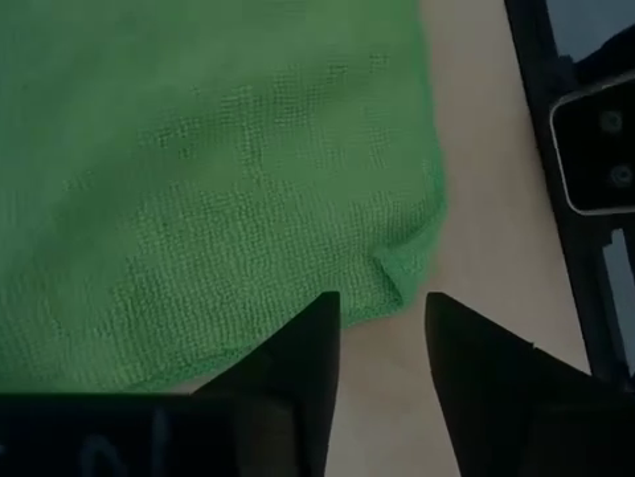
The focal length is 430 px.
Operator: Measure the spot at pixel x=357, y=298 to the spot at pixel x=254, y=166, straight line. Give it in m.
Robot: 0.054
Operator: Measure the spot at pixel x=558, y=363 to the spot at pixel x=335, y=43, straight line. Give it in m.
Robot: 0.118
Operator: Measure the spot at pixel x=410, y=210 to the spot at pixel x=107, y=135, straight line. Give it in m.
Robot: 0.095
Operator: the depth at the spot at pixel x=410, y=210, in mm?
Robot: 148
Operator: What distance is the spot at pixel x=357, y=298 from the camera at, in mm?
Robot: 142
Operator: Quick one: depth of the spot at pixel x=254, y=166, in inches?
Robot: 5.1
